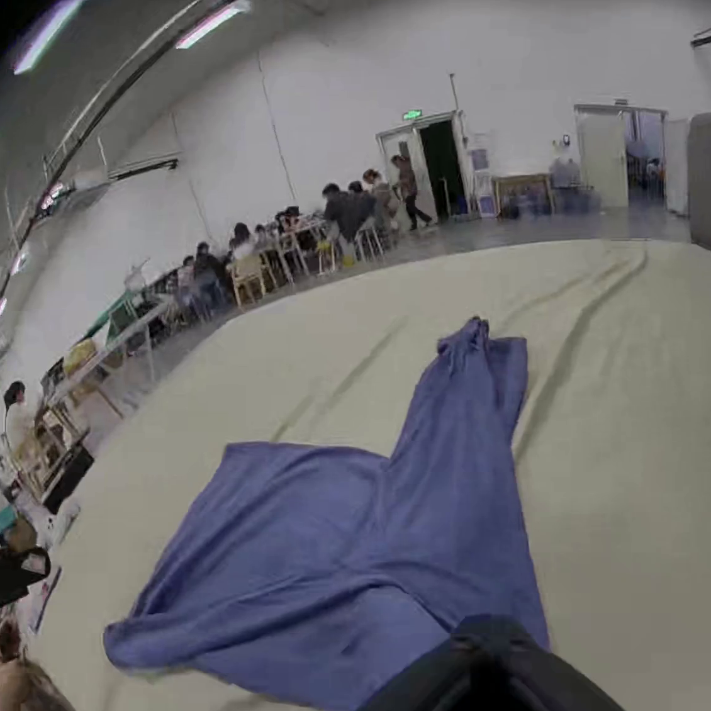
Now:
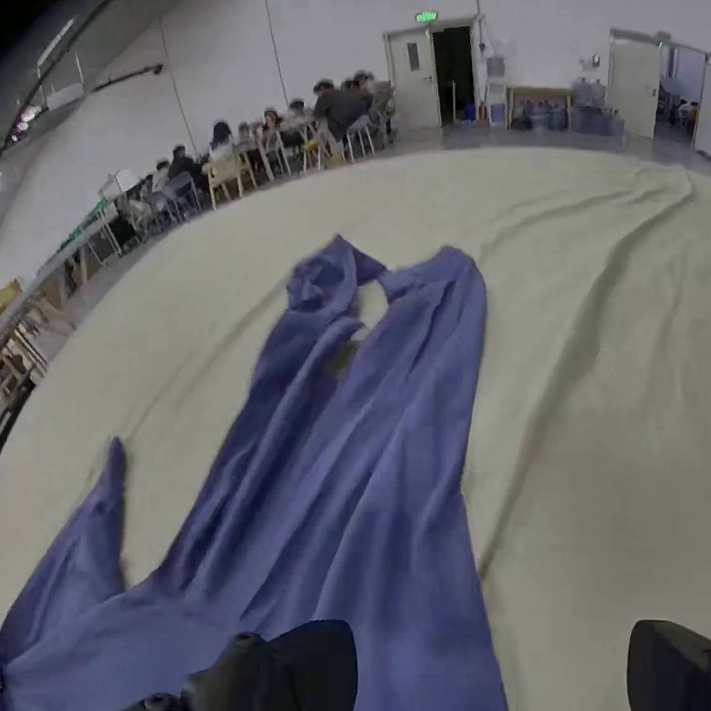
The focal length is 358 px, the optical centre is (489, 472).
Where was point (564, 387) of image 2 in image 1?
[552, 388]
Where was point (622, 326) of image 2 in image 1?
[583, 358]
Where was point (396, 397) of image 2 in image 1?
[468, 399]
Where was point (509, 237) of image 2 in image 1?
[514, 320]
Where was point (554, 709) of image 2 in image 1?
[563, 505]
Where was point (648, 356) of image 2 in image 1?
[598, 370]
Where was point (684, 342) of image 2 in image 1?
[620, 360]
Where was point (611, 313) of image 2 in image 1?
[577, 353]
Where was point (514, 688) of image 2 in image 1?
[542, 498]
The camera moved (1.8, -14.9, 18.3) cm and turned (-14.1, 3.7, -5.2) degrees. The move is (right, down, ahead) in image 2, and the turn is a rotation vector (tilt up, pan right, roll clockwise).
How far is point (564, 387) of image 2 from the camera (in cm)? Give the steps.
Match in image 1: (552, 388)
Lens distortion: small
With the camera's turn undone = (552, 388) rotated by (14.1, -3.7, 5.2) degrees = (545, 295)
Parallax in y = 295 - 387 = -92 px
Pixels from centre = 295 - 472 = -177 px
Depth = (focal length * move down - pixels from centre * move ahead) / parallax = (358 * (-14.9) - (-177) * 18.3) / (-92) = (-5334.2 - (-3239.1)) / (-92) = -2095.1 / (-92) = 22.8 cm
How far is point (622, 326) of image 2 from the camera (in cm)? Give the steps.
Match in image 1: (583, 358)
Lens distortion: too large to triangulate
Depth ≈ 25.9 cm
